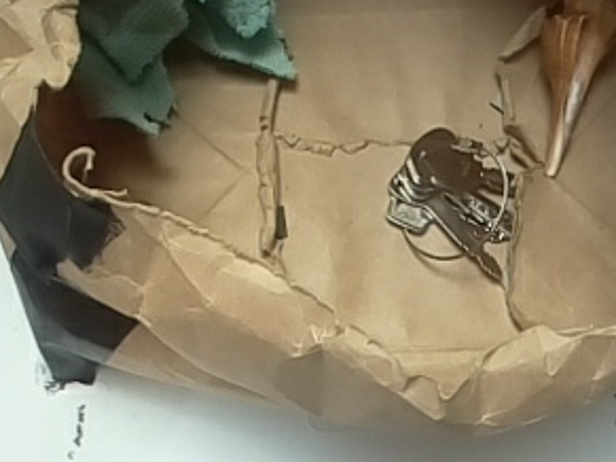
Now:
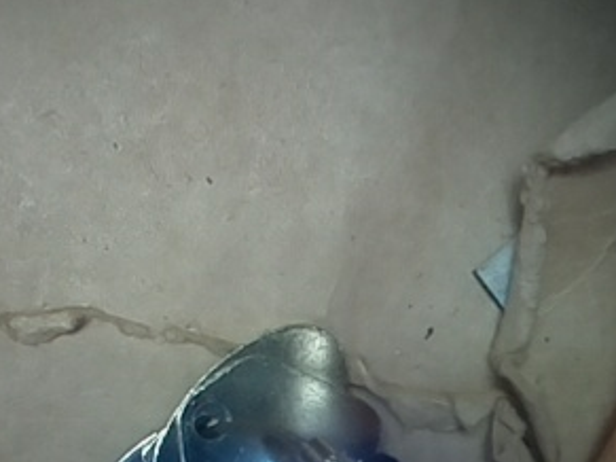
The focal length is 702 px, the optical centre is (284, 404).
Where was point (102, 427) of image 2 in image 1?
[380, 174]
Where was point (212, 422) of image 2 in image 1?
[421, 155]
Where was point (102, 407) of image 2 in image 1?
[378, 168]
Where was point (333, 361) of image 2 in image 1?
[451, 136]
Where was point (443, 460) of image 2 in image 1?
[497, 162]
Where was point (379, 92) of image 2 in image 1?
[445, 56]
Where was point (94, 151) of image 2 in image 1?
[360, 91]
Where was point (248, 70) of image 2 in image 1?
[403, 58]
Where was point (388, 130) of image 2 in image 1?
[450, 66]
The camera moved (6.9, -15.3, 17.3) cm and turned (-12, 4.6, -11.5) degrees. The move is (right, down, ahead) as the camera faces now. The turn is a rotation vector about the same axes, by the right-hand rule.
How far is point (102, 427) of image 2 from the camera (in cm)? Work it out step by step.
Match in image 1: (380, 174)
Lens distortion: small
With the camera's turn undone = (380, 174) rotated by (12, -4.6, 11.5) degrees = (393, 22)
Shift in y = 22 - 427 = -405 px
Pixels from centre = 22 - 404 = -382 px
Depth = (focal length * move down - pixels from centre * move ahead) / shift = (702 * (-15.3) - (-382) * 17.3) / (-405) = (-10740.6 - (-6608.6)) / (-405) = -4132 / (-405) = 10.2 cm
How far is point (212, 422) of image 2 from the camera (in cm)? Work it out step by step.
Match in image 1: (421, 155)
Lens distortion: small
With the camera's turn undone = (421, 155) rotated by (12, -4.6, 11.5) degrees = (440, 11)
Shift in y = 11 - 422 = -411 px
Pixels from centre = 11 - 404 = -393 px
Depth = (focal length * move down - pixels from centre * move ahead) / shift = (702 * (-15.3) - (-393) * 17.3) / (-411) = (-10740.6 - (-6798.9)) / (-411) = -3941.7 / (-411) = 9.6 cm
